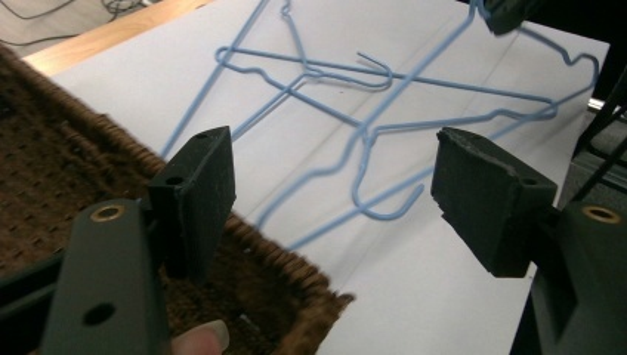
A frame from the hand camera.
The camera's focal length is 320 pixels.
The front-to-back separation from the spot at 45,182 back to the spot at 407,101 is 8.7 cm.
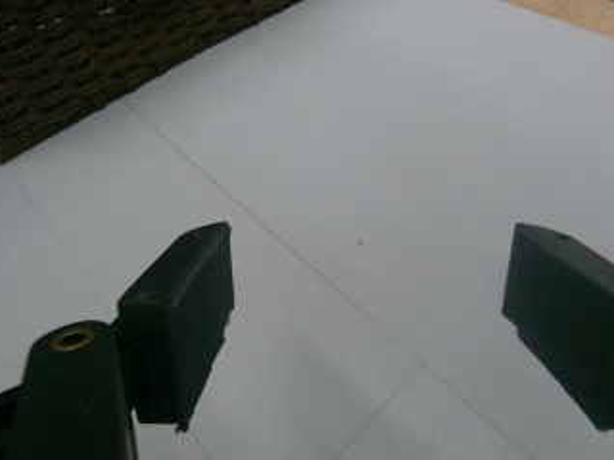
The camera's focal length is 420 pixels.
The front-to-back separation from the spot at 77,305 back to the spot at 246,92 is 8.8 cm.
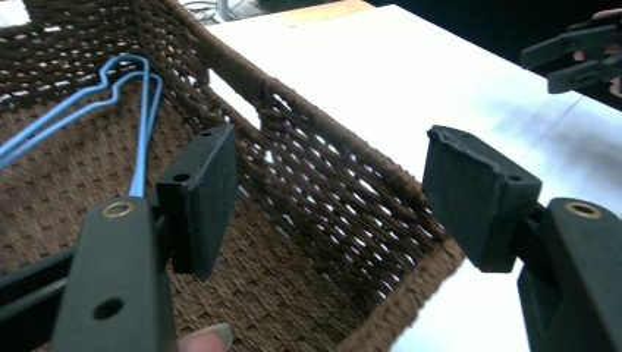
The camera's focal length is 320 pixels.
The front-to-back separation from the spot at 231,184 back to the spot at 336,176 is 8.3 cm.
